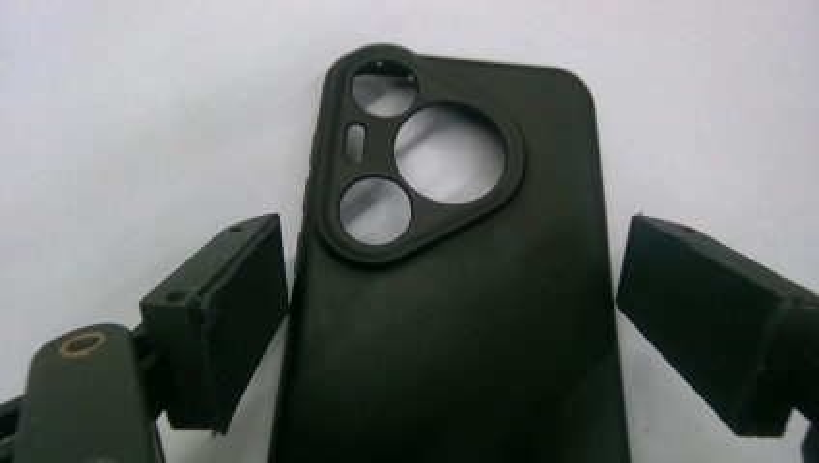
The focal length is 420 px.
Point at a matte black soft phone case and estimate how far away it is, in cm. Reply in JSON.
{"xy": [452, 357], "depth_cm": 8.6}
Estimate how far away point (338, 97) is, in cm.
11.4
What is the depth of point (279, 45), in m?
0.133
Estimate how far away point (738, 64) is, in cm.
13.9
